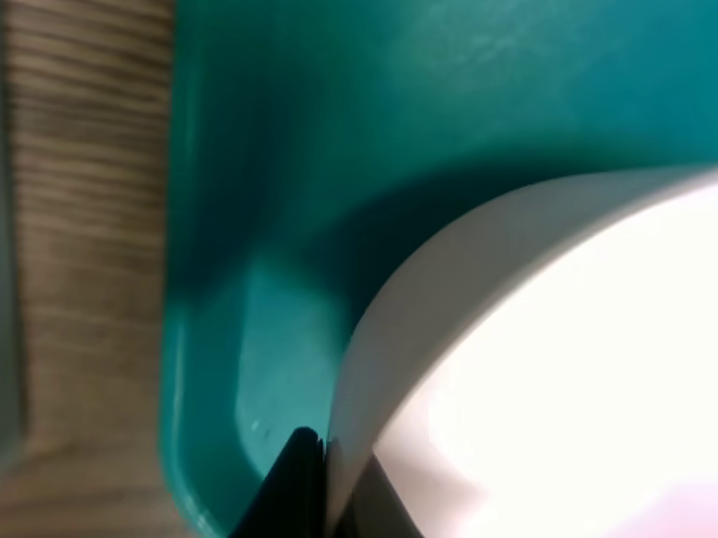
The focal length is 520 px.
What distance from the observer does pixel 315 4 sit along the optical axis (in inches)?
3.84

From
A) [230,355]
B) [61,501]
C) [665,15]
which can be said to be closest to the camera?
[665,15]

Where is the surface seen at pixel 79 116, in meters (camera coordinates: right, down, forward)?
(-0.060, -0.033, 0.107)

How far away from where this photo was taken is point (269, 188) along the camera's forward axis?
0.108 m

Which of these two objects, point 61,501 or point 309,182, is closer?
point 309,182

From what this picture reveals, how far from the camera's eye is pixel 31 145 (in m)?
0.109

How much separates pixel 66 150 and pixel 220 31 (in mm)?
44

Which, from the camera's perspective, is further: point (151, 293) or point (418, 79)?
point (151, 293)

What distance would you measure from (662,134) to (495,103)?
3.5 cm

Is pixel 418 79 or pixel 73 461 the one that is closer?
pixel 418 79

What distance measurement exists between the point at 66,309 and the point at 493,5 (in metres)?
0.116

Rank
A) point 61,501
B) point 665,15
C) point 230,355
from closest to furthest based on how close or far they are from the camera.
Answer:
point 665,15 → point 230,355 → point 61,501

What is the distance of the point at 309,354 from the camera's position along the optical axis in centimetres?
12.6

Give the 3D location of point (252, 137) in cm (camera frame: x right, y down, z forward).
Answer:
(-2.1, -2.6, 10.3)

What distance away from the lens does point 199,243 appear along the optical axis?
108 millimetres

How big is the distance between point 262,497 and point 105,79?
0.290 ft

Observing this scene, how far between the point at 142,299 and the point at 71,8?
2.51 inches

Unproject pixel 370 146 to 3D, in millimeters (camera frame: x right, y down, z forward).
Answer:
(2, -25, 107)

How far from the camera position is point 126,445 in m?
0.138

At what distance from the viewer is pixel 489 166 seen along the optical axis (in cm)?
11.0

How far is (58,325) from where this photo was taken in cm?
12.5

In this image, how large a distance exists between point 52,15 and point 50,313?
0.068 meters

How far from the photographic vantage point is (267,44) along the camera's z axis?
0.098 m
